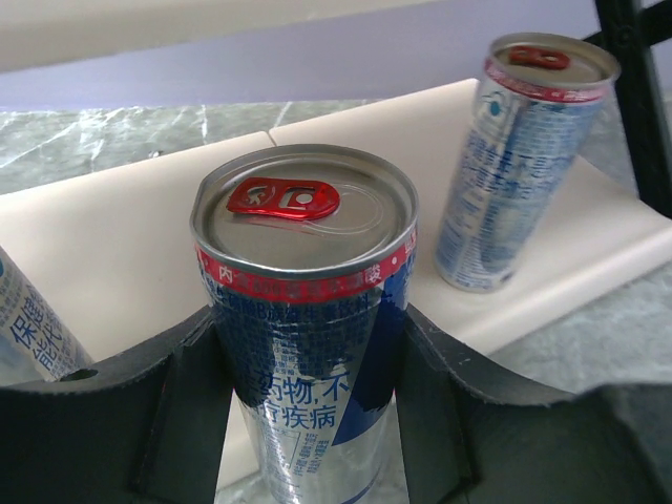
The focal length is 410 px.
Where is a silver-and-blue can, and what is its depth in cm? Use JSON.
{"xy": [544, 86], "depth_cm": 15.7}
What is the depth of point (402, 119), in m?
0.38
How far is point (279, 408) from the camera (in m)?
0.10
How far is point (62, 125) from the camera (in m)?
0.41
